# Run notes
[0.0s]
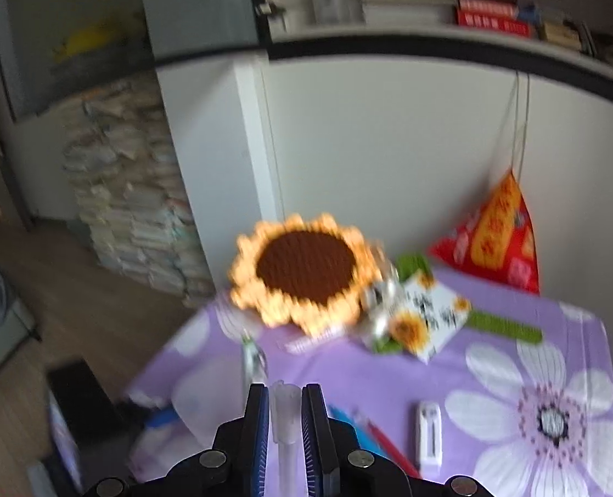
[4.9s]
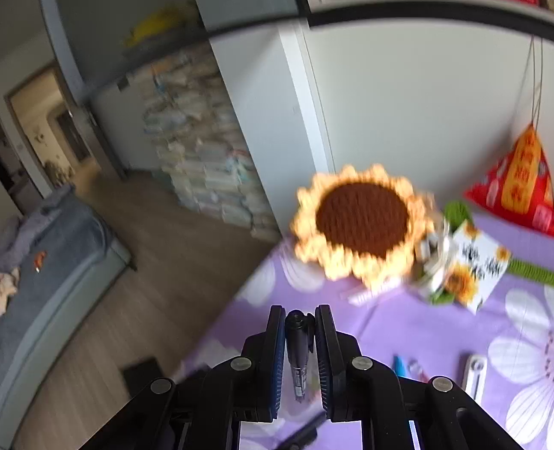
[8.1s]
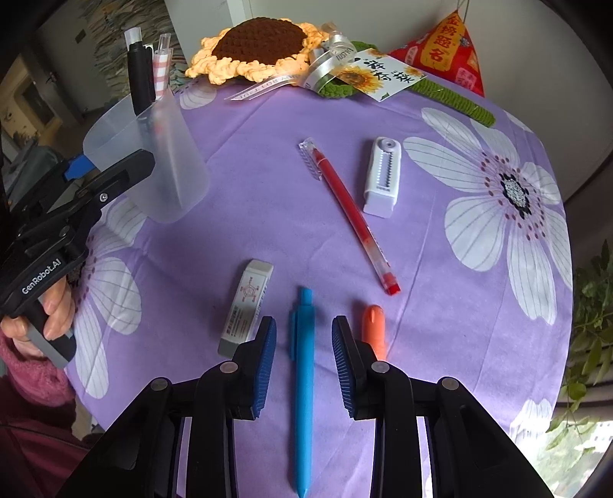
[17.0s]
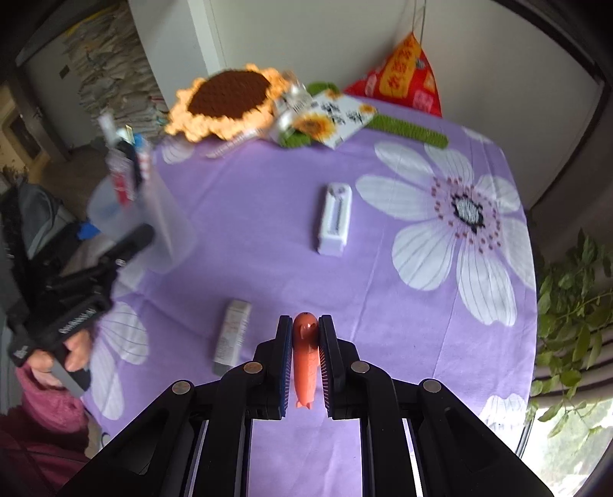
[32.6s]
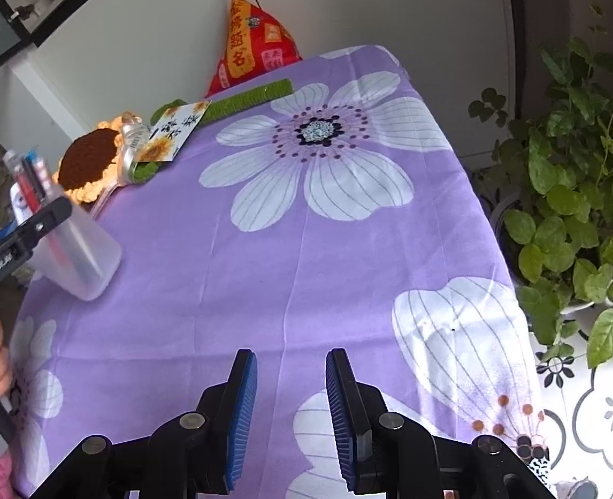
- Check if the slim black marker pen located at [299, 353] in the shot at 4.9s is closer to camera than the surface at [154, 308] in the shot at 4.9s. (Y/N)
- Y
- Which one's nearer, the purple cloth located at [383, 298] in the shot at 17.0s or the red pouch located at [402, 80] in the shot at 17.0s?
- the purple cloth
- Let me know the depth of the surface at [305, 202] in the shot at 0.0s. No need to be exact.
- about 81 centimeters
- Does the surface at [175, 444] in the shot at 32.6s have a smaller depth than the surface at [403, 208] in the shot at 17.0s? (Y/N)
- Y
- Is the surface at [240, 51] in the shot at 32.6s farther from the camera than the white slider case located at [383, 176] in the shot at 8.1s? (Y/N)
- Y
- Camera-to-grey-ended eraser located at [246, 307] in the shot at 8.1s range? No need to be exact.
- about 14 centimeters
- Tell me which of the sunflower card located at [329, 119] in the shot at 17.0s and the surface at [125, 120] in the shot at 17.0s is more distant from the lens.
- the surface at [125, 120] in the shot at 17.0s
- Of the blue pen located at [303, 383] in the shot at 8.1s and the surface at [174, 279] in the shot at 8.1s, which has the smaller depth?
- the blue pen located at [303, 383] in the shot at 8.1s
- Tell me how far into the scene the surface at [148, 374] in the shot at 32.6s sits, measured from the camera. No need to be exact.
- about 22 centimeters
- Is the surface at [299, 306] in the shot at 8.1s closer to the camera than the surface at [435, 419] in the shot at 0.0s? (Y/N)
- Y
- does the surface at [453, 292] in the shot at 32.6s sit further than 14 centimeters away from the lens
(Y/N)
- Y
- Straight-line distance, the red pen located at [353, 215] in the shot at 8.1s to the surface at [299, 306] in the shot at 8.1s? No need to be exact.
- about 7 centimeters
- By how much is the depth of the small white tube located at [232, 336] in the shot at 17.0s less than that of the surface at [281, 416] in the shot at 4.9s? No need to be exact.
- 6 centimeters
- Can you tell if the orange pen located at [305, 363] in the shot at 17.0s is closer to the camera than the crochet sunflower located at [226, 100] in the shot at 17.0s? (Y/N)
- Y
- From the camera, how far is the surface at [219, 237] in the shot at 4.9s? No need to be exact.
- about 137 centimeters
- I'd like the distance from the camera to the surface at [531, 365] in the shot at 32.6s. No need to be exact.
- about 14 centimeters
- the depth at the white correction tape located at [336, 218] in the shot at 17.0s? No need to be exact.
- about 21 centimeters
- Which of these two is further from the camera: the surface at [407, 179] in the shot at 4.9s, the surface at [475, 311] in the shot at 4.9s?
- the surface at [407, 179] in the shot at 4.9s
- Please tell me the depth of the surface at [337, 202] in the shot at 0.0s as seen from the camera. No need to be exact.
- about 77 centimeters
